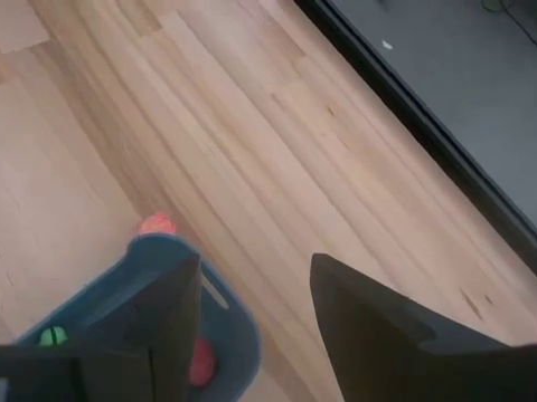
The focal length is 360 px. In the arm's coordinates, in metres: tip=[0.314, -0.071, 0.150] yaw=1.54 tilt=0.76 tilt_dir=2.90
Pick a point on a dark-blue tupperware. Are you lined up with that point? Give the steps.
Dark-blue tupperware: pixel (235, 334)
Going straight down, the gripper lands at: (195, 313)
Gap right in the image ≈ 0.022 m
Gap up in the image ≈ -0.014 m
Image right, in the arm's axes = (cos(yaw), sin(yaw)) = (cos(1.54), sin(1.54)) = (0.031, 1.000)
Image up, in the arm's axes = (-sin(yaw), cos(yaw)) = (-1.000, 0.031)
Move = gap right × image right + gap up × image up = 0.022 × (0.031, 1.000) + (-0.014) × (-1.000, 0.031) = (0.015, 0.022) m
New position = tip + move = (0.314, -0.071) + (0.015, 0.022) = (0.329, -0.049) m
Length of the move = √(0.015² + 0.022²) = 0.027 m
Lined up (within 0.02 m)? 0.027 ≥ 0.02, so no
